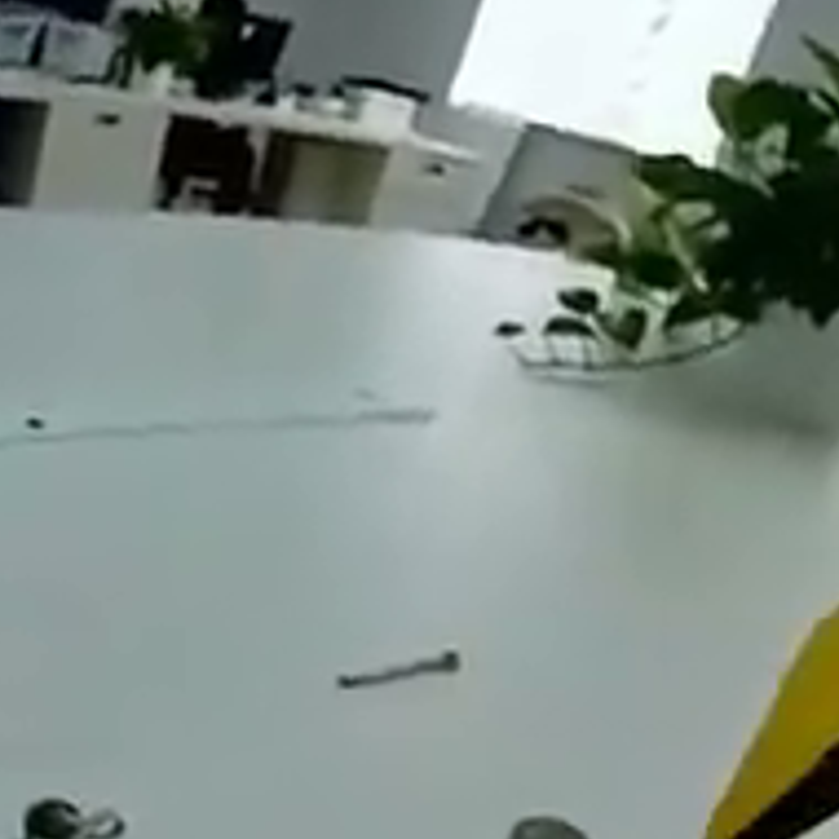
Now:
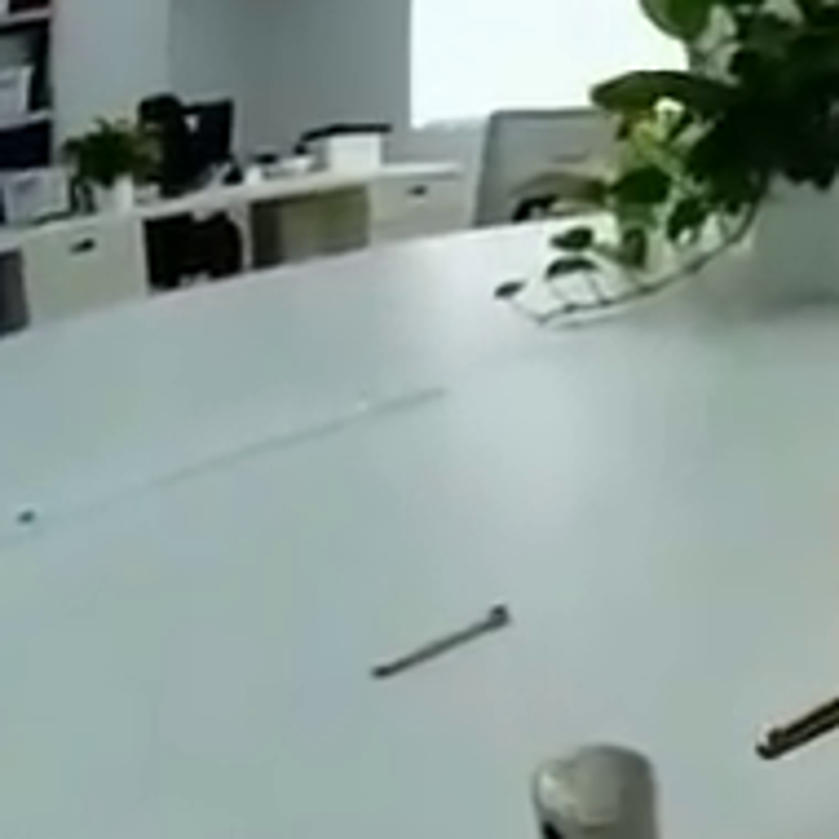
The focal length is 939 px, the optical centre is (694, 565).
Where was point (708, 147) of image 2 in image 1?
[724, 250]
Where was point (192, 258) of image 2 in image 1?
[202, 162]
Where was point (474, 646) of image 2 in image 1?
[425, 681]
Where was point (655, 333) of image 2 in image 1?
[629, 412]
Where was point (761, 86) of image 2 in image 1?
[790, 206]
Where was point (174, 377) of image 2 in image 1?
[186, 314]
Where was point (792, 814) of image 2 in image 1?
out of view
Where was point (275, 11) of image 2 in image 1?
out of view
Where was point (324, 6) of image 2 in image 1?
out of view
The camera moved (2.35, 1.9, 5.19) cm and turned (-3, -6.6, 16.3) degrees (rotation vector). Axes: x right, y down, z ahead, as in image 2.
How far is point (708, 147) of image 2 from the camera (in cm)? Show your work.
Match in image 1: (724, 250)
Lens distortion: too large to triangulate
Depth ≈ 72.7 cm
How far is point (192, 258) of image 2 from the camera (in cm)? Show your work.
Match in image 1: (202, 162)
Lens distortion: too large to triangulate
Depth ≈ 331.6 cm
